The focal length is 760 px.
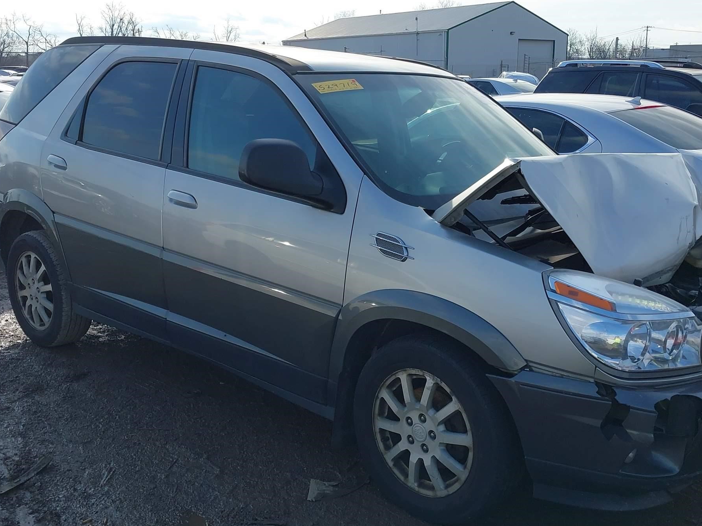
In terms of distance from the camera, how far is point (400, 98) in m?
4.03

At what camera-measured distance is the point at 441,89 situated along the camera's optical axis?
4.33 meters

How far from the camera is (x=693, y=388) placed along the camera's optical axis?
273 cm

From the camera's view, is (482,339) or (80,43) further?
(80,43)

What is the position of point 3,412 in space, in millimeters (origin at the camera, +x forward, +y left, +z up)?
(4429, 1992, -856)

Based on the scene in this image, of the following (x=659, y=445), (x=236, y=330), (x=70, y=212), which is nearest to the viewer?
(x=659, y=445)

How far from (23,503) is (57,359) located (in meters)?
1.88

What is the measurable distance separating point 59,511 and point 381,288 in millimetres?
1753

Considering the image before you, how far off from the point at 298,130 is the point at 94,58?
196 centimetres

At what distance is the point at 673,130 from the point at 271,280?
473 centimetres

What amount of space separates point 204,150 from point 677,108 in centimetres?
588

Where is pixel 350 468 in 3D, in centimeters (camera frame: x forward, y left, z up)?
(379, 0, -103)

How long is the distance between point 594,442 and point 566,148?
438 cm

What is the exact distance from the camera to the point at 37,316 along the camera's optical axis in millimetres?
5275

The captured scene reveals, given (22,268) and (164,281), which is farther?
(22,268)

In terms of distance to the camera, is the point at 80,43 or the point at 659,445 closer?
the point at 659,445

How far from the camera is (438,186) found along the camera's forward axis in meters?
3.55

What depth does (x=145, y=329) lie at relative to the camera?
4.44 m

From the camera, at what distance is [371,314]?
324 centimetres

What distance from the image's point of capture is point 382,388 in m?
3.30

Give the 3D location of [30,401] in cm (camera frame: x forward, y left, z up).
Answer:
(457, 190, -82)

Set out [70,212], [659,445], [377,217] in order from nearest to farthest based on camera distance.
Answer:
[659,445], [377,217], [70,212]

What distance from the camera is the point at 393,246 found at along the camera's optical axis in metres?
3.19
